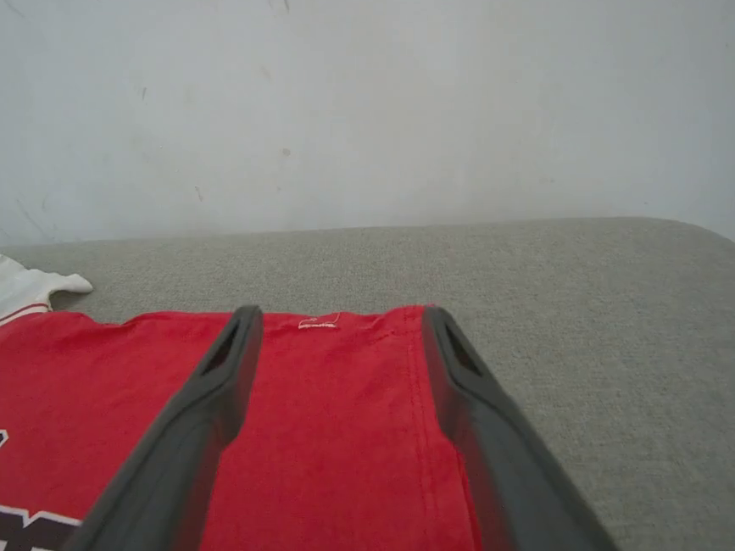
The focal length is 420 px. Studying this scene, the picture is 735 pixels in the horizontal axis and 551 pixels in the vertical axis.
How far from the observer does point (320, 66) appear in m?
0.442

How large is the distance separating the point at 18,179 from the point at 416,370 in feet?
2.007

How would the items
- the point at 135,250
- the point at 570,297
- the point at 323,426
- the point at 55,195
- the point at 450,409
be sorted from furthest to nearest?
the point at 55,195
the point at 135,250
the point at 570,297
the point at 323,426
the point at 450,409

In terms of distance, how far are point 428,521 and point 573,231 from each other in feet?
1.003

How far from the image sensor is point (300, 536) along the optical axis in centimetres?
17.4

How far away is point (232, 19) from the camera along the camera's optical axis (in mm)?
414

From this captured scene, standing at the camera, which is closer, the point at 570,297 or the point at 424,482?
the point at 424,482

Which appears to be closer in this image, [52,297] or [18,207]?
[52,297]

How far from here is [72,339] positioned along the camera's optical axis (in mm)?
263

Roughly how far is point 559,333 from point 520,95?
0.994 feet

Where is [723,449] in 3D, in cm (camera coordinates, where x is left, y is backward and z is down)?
(-16.8, -20.2, 8.2)

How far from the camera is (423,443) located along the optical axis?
0.664ft

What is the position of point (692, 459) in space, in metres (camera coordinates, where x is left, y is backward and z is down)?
(-0.150, -0.198, 0.085)

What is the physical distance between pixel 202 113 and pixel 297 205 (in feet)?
0.518

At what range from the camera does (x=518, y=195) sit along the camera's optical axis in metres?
0.531

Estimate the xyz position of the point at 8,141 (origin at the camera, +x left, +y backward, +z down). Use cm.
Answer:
(46.4, -49.9, -17.2)

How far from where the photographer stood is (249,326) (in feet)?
0.317

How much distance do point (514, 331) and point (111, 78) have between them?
49.7cm

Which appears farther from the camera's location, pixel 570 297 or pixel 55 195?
pixel 55 195

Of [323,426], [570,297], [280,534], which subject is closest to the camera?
[280,534]

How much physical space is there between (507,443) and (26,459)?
236 mm

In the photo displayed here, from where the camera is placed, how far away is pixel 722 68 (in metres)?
0.433

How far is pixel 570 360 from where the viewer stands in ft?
0.818
